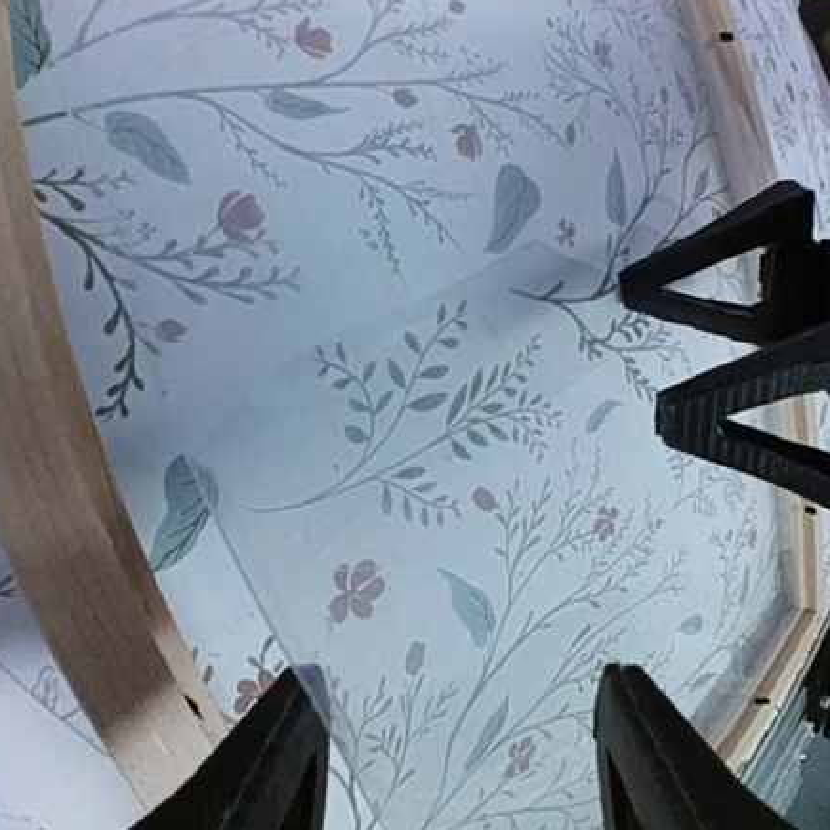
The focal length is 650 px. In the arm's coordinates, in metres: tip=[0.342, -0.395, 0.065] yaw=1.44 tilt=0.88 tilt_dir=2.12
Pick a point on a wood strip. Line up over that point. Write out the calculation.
Wood strip: pixel (6, 367)
Spot straight below the gripper: (278, 604)
Error right in the picture ≈ -0.060 m
Error up in the picture ≈ 0.052 m
Picture right, in the arm's axes = (cos(yaw), sin(yaw)) = (cos(1.44), sin(1.44)) = (0.130, 0.991)
Picture up, in the arm's axes = (-sin(yaw), cos(yaw)) = (-0.991, 0.130)
Move = error right × picture right + error up × picture up = -0.060 × (0.130, 0.991) + 0.052 × (-0.991, 0.130) = (-0.059, -0.053) m
Goal = tip + move = (0.342, -0.395) + (-0.059, -0.053) = (0.283, -0.448) m
Length of the move = √((-0.059)² + (-0.053)²) = 0.079 m
Already lined up (within 0.02 m)? 0.079 ≥ 0.02, so no
